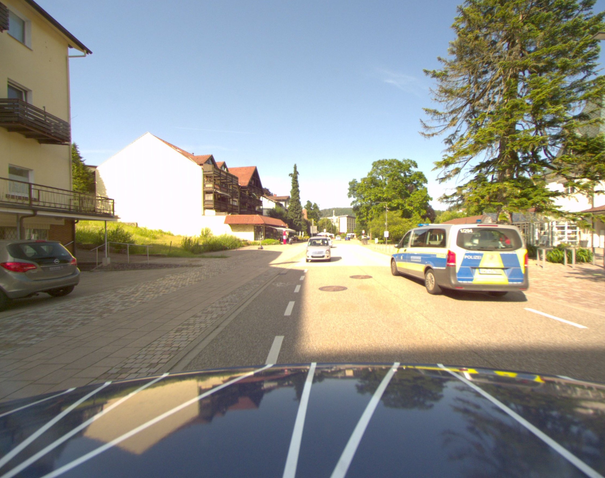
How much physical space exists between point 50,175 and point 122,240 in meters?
7.26

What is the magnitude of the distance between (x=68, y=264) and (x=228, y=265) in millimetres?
8413

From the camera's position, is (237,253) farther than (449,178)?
Yes

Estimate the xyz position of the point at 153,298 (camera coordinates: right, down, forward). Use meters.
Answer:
(-4.23, 1.70, 7.23)

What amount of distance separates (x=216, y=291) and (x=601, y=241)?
32.4m

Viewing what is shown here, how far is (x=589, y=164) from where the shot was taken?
38.2ft

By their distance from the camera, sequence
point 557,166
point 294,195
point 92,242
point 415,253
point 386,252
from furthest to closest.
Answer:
point 294,195, point 386,252, point 92,242, point 557,166, point 415,253

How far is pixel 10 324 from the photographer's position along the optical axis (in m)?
5.25

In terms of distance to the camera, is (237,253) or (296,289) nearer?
(296,289)

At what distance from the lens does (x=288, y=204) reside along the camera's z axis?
7625 centimetres

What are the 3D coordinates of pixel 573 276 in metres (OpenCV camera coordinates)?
(10.64, 1.46, 9.12)

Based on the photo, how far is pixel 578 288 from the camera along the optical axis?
7284mm

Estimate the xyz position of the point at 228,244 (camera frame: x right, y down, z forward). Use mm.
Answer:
(-8488, 628, 28839)

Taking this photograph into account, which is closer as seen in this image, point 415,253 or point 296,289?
point 415,253

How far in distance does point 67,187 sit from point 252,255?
12275 millimetres

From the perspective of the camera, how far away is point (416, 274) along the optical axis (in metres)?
7.23

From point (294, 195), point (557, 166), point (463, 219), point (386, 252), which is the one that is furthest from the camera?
point (294, 195)

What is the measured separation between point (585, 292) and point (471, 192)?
9403 mm

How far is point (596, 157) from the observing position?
11.3 m

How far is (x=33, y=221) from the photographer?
38.3 ft

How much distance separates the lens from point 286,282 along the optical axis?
9.57 m

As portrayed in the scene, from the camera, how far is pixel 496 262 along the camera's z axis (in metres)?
4.63

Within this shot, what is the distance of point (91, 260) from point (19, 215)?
668 cm
